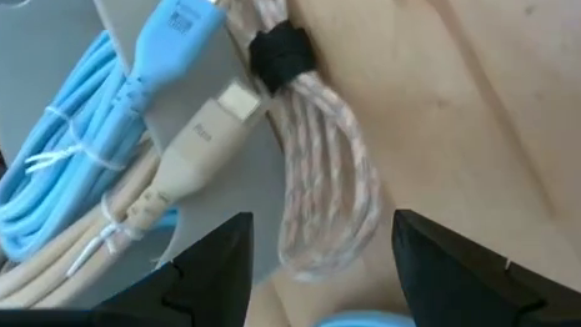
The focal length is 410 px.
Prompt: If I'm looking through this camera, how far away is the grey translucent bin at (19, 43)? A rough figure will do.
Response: roughly 241 millimeters

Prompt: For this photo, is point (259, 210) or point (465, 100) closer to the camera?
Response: point (465, 100)

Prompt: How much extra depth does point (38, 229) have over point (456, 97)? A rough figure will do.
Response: roughly 29 millimeters

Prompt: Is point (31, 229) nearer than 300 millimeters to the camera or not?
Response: yep

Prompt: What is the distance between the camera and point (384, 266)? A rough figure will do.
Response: roughly 155 millimeters

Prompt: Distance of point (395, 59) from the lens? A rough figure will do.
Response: roughly 128 millimeters

